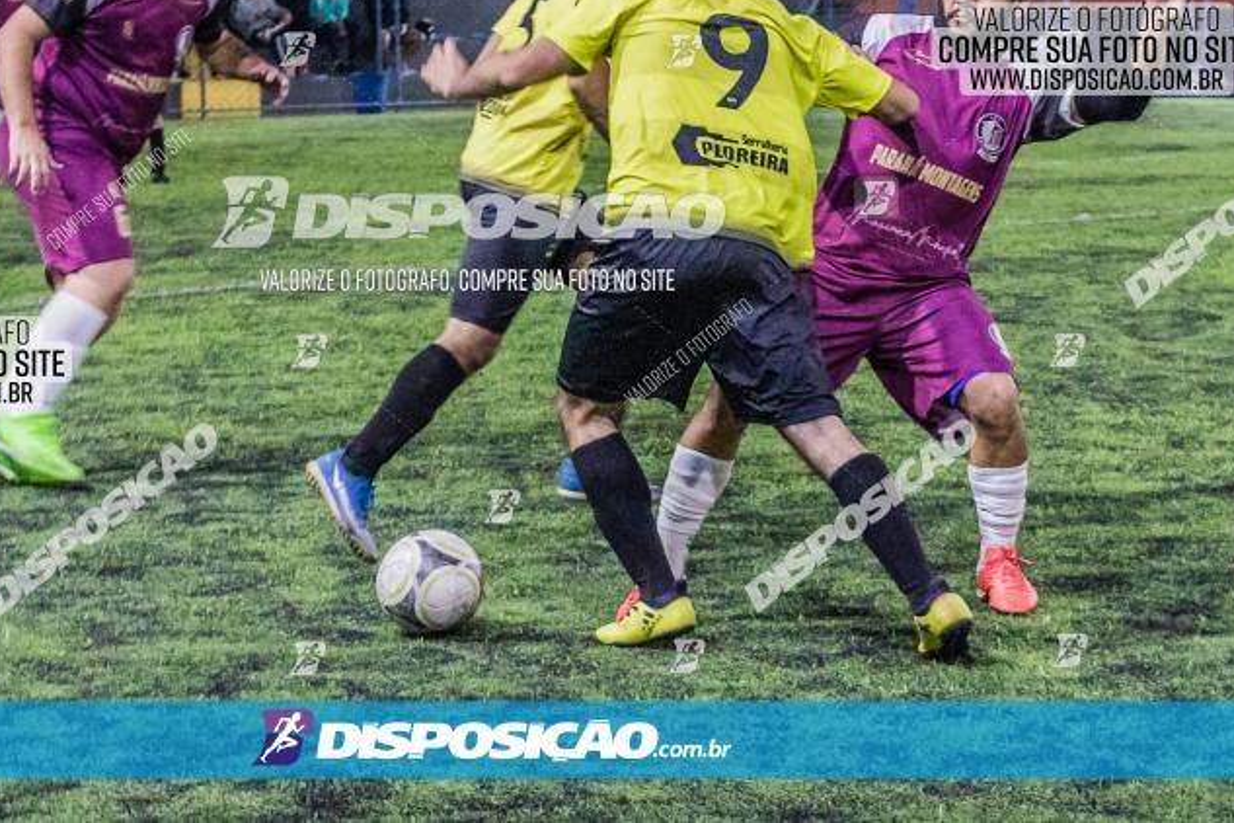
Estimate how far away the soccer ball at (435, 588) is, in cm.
502.7
